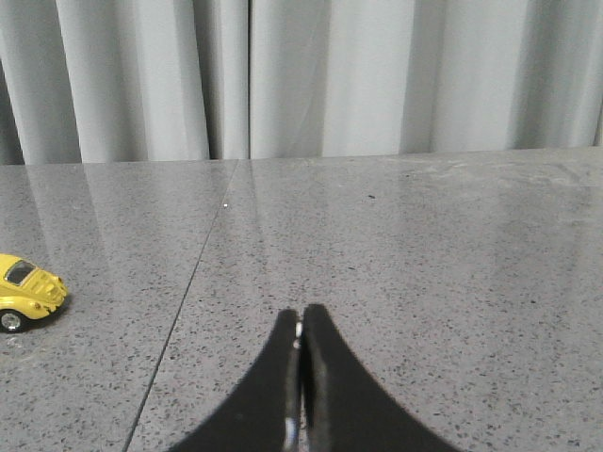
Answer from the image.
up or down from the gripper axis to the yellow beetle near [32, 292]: Down.
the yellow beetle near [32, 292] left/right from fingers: 17.3 cm left.
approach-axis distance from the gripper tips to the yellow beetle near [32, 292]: 16.2 cm.
